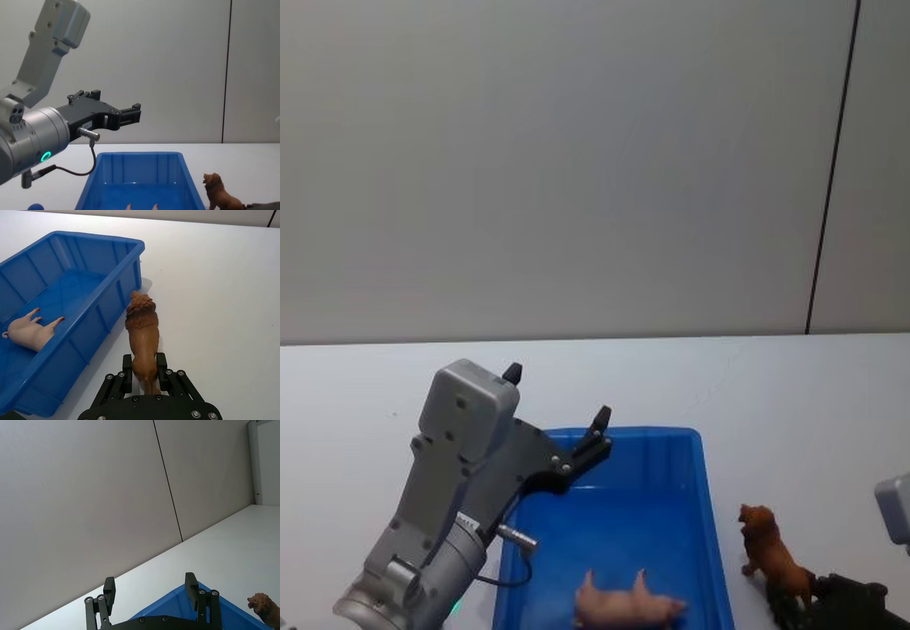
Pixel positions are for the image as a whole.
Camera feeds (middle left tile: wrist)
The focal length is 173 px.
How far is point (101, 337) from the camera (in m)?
0.214
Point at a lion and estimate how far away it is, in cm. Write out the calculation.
Pixel: (142, 335)
Endpoints: (130, 343), (159, 341)
Span in the image = √((159 - 130)² + (343 - 341)²) = 29 px
Real span ≈ 2.8 cm
Distance = focal length × real span / span in the image = 173 × 2.8 / 29 = 16.7 cm
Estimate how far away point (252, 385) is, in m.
0.172
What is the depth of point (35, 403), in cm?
14.1
